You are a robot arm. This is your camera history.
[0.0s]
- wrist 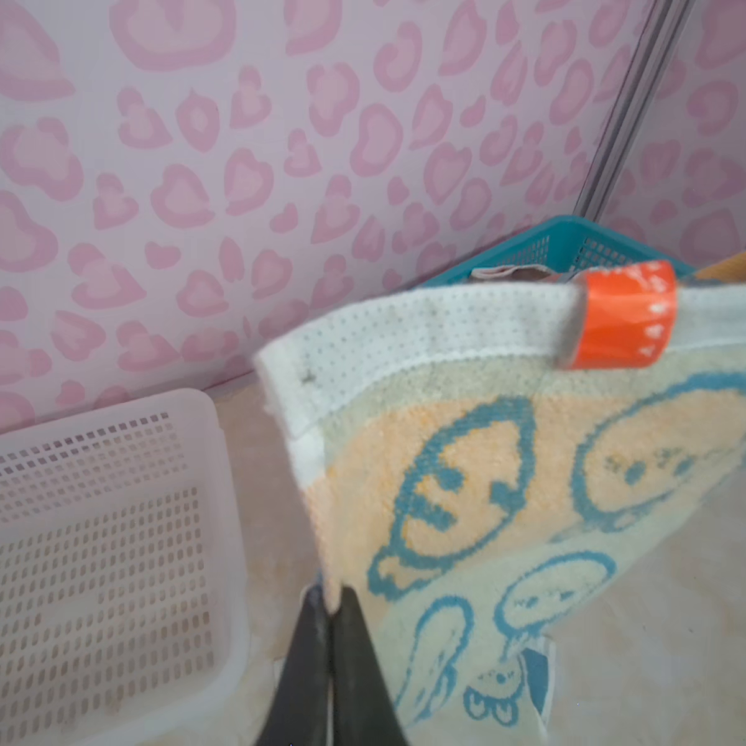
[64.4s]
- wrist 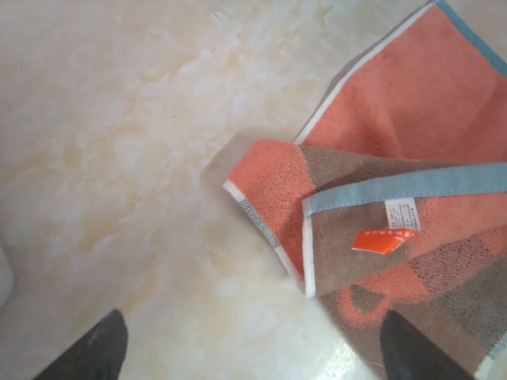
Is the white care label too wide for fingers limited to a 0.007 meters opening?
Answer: yes
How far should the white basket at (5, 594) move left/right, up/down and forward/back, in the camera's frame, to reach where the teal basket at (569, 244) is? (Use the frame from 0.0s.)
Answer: 0.673 meters right, then 0.380 meters up, then 0.218 meters forward
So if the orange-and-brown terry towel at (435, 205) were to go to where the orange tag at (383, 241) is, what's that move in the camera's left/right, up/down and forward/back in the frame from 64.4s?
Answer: 0.030 meters left, then 0.020 meters down, then 0.000 meters forward
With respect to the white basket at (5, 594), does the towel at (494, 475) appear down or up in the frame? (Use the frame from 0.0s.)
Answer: up
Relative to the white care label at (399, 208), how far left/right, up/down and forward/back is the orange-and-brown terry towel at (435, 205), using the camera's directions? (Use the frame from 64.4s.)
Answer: 0.020 meters right, then 0.002 meters up, then 0.003 meters back
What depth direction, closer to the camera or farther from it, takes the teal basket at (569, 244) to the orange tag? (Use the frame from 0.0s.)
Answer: closer
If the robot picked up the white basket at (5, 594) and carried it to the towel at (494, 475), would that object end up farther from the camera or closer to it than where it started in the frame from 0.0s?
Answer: closer
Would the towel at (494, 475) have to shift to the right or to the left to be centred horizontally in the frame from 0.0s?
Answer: left
